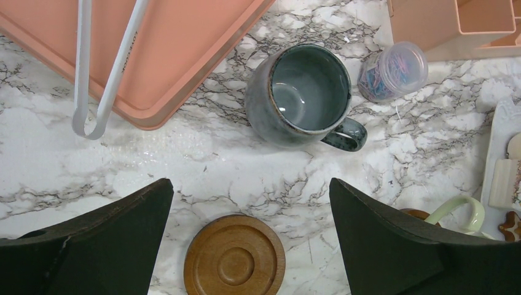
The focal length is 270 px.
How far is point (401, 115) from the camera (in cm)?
35.9
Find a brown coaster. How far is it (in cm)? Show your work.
Pixel: (236, 256)
Edge pixels: (187, 255), (284, 255)
Apparent span = 284 − 187 = 97 px
Physical span ≈ 10.5 cm
Depth = focal length × physical span ÷ apparent span = 270 × 10.5 ÷ 97 = 29.2 cm
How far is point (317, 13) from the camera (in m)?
0.33
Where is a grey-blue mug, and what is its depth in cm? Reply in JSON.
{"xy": [297, 98], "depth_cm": 31.1}
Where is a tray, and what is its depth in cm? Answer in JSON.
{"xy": [188, 36], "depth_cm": 27.3}
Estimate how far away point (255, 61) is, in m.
0.31
